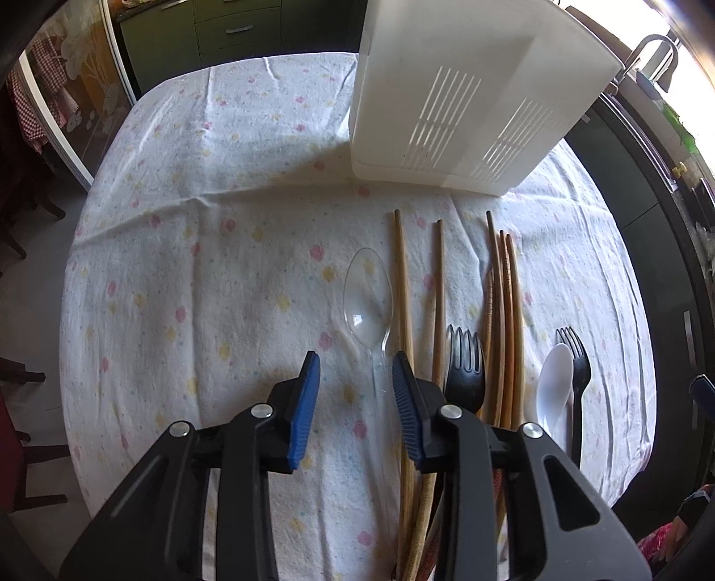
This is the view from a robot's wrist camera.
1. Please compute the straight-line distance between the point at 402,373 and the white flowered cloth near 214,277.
Around 11.3 cm.
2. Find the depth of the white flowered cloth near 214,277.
About 14.2 cm.
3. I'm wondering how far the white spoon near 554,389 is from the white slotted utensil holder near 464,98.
Roughly 19.4 cm.
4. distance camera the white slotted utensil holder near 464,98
It's about 10.8 cm away.
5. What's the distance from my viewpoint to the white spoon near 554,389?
It's 14.9 cm away.
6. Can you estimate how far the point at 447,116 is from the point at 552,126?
It's about 7.3 cm.
